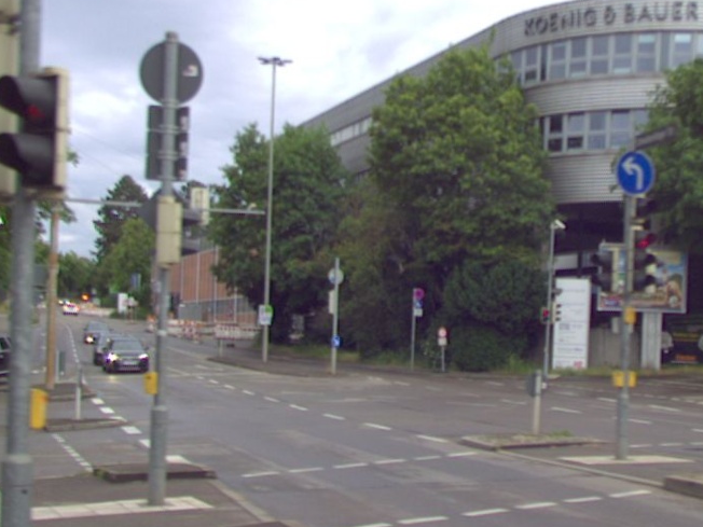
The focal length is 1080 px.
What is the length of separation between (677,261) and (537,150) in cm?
880

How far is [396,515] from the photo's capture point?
9641 millimetres

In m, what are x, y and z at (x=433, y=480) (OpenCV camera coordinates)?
(0.97, 2.44, 12.26)

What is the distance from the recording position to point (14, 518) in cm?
967

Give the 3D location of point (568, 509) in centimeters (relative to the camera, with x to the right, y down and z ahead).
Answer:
(207, 226, 992)

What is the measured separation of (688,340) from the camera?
4814 centimetres

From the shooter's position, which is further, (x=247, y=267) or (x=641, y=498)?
(x=247, y=267)

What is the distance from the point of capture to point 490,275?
4696cm

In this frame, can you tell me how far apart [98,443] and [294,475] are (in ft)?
23.1

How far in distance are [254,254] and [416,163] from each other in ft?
93.0

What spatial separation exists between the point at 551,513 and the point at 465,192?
43453mm

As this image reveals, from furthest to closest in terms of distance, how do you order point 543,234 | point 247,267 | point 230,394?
point 247,267, point 543,234, point 230,394

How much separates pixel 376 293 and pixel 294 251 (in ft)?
37.0

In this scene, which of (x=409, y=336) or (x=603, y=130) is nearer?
(x=603, y=130)

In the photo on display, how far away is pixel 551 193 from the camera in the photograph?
51.8m

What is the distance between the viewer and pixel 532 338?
50.4 m

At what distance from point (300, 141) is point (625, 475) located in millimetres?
60760

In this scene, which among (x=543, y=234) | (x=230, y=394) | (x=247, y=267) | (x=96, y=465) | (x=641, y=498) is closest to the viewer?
(x=641, y=498)

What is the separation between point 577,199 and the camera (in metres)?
51.2

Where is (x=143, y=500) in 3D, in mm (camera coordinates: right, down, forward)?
(-2082, 2329, 10845)

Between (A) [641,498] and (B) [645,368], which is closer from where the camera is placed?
(A) [641,498]

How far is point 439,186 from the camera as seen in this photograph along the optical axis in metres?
55.2

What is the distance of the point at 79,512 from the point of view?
33.3 feet
